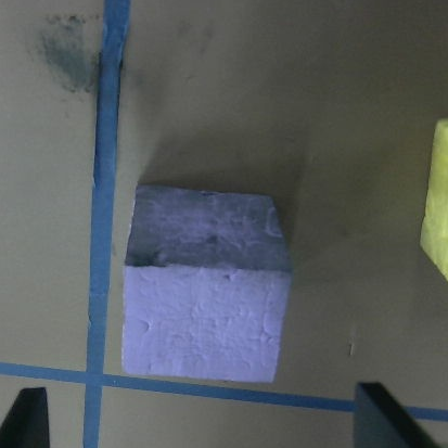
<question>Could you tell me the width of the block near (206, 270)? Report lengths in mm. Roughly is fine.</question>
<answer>approximately 59 millimeters</answer>
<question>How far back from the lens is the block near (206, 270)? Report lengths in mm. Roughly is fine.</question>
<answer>approximately 176 millimeters</answer>
